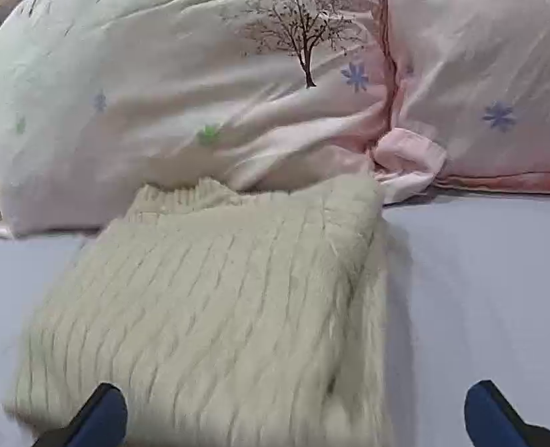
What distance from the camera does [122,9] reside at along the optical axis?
38.1cm

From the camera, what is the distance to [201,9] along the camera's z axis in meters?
0.360

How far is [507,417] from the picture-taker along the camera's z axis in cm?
7.6

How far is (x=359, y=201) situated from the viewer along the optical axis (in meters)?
0.251

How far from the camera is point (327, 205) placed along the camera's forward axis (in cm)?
25.6

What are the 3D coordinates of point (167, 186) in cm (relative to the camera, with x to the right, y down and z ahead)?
(-9.1, -3.3, 39.1)

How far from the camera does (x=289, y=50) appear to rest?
0.358 metres

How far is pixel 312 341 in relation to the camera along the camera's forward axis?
176 millimetres

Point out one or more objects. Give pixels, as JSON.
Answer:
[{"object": "folded cream knit sweater", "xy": [219, 323]}]

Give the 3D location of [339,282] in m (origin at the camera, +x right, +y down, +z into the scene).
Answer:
(0.028, 0.025, 0.201)

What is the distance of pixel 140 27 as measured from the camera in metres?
0.374
